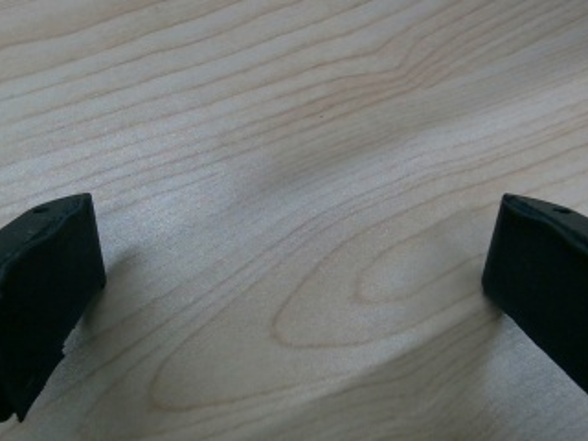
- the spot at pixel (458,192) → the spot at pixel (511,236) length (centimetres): 3.8
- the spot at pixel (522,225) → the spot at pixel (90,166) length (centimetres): 11.4
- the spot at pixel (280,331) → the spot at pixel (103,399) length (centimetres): 4.6
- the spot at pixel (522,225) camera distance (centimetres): 8.5
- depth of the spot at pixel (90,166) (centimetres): 11.7
